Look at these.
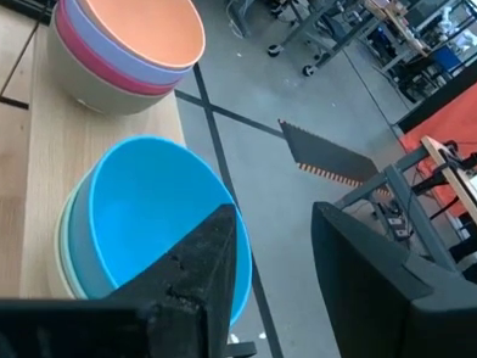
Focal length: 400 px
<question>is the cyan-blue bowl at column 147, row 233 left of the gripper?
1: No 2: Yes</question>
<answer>2</answer>
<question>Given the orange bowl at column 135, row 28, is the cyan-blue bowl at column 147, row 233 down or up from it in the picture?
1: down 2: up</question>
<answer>1</answer>
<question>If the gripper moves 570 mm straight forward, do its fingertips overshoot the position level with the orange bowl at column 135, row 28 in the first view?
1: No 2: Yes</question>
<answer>2</answer>
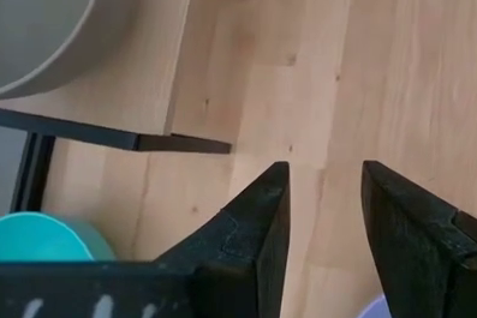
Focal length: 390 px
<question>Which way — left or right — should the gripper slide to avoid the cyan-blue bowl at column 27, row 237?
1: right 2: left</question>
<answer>1</answer>
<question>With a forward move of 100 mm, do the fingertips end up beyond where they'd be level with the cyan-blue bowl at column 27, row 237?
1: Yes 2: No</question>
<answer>2</answer>
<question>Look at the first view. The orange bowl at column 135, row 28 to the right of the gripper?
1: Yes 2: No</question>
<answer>2</answer>
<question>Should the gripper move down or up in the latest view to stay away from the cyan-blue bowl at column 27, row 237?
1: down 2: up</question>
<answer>2</answer>
